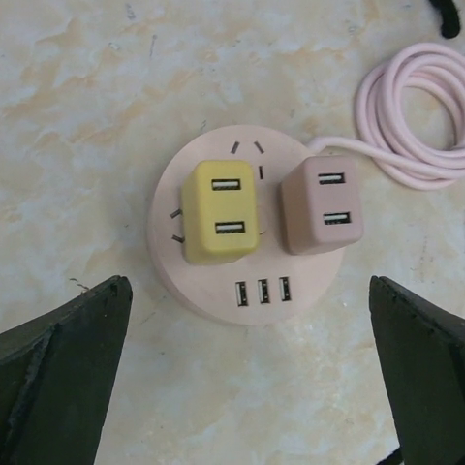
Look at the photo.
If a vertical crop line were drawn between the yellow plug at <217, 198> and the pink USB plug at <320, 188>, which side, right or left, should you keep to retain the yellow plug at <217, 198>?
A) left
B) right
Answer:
A) left
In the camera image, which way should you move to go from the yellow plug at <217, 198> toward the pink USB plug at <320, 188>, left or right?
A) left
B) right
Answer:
B) right
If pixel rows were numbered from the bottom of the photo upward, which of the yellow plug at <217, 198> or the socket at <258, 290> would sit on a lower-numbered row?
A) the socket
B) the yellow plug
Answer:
A) the socket
